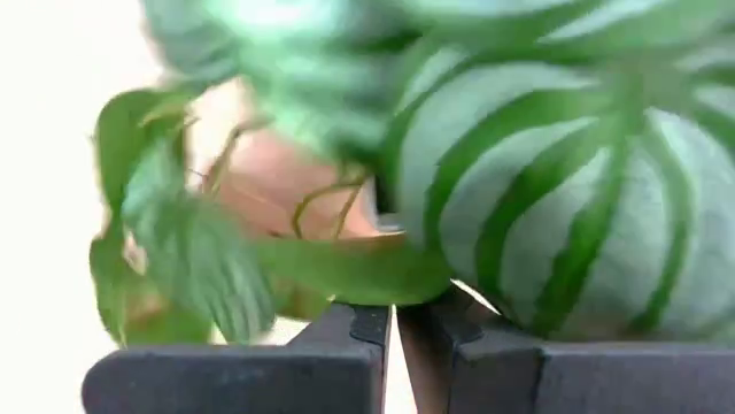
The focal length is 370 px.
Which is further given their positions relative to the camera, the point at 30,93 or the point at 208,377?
the point at 30,93

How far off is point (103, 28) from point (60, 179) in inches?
2.48

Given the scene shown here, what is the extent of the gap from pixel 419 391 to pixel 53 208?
0.521ft

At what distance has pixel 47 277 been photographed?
0.151 meters

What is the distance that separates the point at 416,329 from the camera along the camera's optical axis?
8.0 cm

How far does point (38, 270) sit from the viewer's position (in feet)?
0.493

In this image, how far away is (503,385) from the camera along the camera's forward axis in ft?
0.139

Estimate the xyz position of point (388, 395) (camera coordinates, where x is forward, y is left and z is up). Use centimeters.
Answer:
(17.4, -1.1, -8.8)

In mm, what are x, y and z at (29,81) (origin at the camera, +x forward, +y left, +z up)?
(145, 132, 49)

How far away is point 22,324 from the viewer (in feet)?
0.495

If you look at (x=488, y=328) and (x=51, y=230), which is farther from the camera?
(x=51, y=230)

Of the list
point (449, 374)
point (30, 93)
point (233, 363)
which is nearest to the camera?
point (233, 363)

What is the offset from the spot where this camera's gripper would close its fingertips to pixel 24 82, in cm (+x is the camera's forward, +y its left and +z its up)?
(3.6, 14.4, 6.7)

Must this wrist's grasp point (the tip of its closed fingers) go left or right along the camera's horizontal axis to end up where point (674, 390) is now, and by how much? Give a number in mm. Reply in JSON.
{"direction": "right", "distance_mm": 19}

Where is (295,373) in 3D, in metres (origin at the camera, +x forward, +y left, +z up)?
(0.034, 0.006, -0.015)

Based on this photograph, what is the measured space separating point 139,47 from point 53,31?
3.2cm

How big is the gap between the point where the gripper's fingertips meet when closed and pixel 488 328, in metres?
0.047

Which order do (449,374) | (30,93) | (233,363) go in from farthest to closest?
(30,93) > (449,374) > (233,363)

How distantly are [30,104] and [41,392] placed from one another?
11.7 centimetres

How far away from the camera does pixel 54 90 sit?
146 millimetres

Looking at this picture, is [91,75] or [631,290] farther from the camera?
[91,75]

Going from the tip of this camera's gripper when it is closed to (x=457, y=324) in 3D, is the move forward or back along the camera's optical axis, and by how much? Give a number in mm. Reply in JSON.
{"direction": "back", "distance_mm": 45}

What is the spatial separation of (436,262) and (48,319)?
0.543ft

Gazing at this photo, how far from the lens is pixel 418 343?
7.9 centimetres

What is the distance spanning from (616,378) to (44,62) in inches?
7.85

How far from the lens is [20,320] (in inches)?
5.93

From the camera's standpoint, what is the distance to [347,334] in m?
0.061
